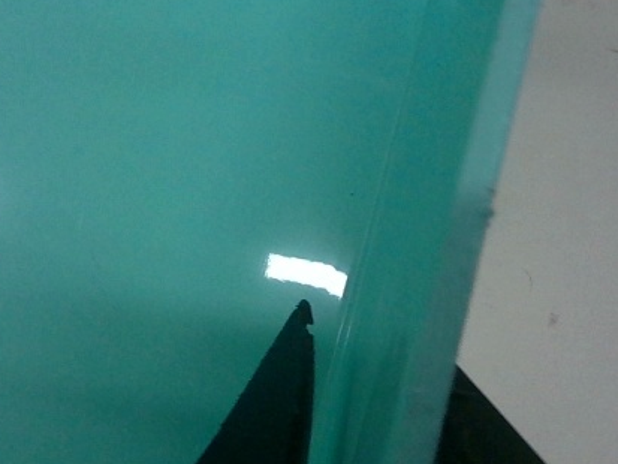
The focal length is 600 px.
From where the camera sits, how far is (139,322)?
15.6 cm

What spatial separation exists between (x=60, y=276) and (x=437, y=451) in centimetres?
11.5

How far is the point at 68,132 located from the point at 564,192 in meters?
0.136

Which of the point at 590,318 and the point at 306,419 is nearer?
the point at 306,419

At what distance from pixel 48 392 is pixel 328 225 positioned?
0.273 feet

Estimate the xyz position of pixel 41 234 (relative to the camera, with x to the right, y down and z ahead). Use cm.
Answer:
(-7.1, 0.1, 15.8)

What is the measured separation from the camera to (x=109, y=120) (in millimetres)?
162

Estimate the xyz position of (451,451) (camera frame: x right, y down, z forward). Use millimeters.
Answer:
(18, 28, 78)

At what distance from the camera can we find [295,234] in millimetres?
157

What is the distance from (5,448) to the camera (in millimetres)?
152

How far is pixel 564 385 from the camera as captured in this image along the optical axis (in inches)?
6.04

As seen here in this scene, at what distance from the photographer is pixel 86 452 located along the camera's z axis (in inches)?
6.01

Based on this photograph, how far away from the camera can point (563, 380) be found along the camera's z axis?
154mm

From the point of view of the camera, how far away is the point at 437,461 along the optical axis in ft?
0.268

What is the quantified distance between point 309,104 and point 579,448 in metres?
0.111

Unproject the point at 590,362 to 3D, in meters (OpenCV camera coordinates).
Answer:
(0.071, 0.033, 0.154)

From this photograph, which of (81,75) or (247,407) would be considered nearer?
(247,407)

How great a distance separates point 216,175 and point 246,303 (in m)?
0.035

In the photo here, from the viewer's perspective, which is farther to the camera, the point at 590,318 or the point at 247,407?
the point at 590,318

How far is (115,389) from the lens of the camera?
15.4 cm

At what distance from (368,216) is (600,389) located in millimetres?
72
